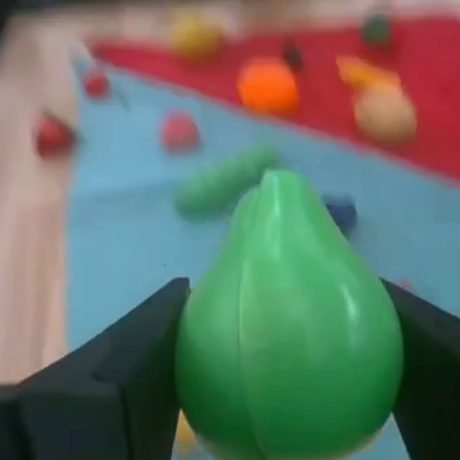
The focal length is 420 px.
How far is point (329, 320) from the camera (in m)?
0.071
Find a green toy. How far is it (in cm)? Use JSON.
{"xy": [290, 358], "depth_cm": 6.8}
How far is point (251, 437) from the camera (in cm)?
6.9
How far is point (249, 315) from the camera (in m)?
0.071
